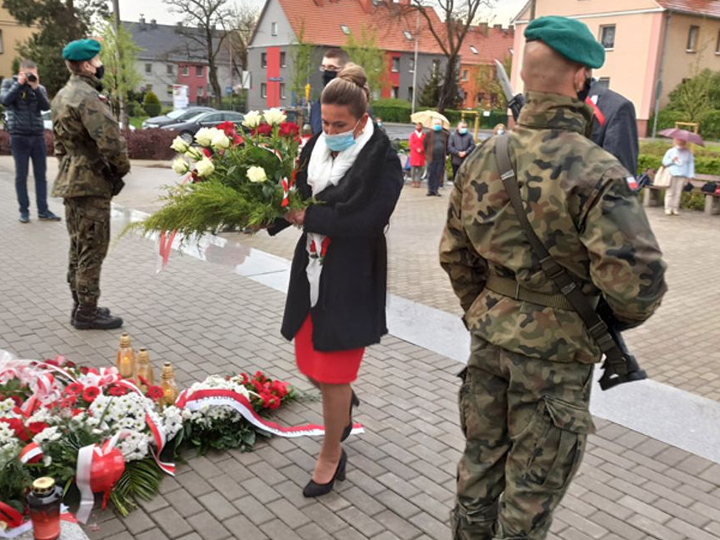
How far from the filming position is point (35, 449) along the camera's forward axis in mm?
3524

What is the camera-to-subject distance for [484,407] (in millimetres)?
2754

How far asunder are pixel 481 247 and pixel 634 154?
330 cm

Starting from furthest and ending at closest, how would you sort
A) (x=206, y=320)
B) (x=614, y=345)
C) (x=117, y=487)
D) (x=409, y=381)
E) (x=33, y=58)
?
(x=33, y=58) → (x=206, y=320) → (x=409, y=381) → (x=117, y=487) → (x=614, y=345)

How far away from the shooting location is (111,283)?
7.91m

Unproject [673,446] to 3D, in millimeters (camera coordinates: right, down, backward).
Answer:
(1993, 1125, -4634)

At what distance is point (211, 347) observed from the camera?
5.91m

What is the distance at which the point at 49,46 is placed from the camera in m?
36.4

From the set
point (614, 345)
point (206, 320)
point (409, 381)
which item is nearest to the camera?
point (614, 345)

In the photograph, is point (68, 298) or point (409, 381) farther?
point (68, 298)

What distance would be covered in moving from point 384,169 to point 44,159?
9141mm

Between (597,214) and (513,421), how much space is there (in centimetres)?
83

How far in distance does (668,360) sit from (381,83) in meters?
51.0

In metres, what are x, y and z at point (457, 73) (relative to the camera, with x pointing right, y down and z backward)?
(8.58, -17.41, -62.66)

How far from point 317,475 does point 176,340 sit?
8.70 feet

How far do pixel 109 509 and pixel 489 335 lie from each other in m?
2.25

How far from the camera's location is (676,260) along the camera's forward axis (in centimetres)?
1074

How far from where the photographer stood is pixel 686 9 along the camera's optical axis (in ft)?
141

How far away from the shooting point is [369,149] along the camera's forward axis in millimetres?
3426

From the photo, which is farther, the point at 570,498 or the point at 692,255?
the point at 692,255

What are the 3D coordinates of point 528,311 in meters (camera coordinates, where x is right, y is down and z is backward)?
(0.60, 0.15, -2.58)

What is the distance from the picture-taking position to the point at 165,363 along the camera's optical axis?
5474 millimetres

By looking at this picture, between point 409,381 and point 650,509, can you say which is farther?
point 409,381
